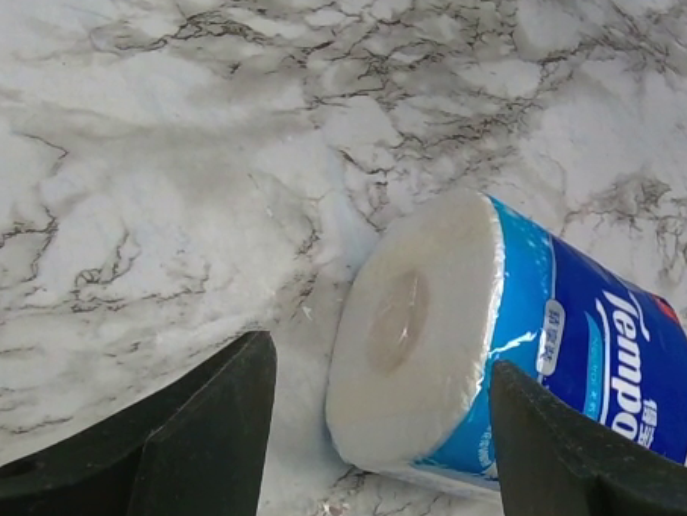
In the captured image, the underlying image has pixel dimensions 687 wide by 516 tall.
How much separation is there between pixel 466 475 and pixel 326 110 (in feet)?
0.604

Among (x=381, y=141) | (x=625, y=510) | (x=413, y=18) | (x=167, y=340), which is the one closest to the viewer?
(x=625, y=510)

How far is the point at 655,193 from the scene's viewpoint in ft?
1.383

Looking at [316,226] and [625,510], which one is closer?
[625,510]

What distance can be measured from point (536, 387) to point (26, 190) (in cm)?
18.8

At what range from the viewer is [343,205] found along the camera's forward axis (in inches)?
11.14

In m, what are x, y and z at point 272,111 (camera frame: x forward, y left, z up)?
(0.278, 0.032, 0.066)

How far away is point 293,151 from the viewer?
27.8 cm

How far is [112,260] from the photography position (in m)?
0.226

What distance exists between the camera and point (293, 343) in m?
0.251

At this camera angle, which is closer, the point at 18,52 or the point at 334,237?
the point at 18,52

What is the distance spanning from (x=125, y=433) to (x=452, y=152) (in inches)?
10.46

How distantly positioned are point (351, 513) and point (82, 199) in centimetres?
16.1

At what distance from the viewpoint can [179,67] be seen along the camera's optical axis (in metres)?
0.262

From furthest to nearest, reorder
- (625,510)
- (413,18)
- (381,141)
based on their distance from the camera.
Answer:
(413,18)
(381,141)
(625,510)

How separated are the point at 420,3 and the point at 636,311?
0.741 ft

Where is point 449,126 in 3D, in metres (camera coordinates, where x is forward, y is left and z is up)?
(0.332, -0.060, 0.073)

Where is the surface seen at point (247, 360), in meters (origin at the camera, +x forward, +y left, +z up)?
(0.137, 0.022, -0.023)

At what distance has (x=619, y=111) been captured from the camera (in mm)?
426

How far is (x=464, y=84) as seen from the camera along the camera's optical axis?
348 millimetres

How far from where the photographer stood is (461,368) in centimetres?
17.2

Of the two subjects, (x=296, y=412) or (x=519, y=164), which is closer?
(x=296, y=412)

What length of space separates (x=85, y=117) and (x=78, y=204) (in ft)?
0.114
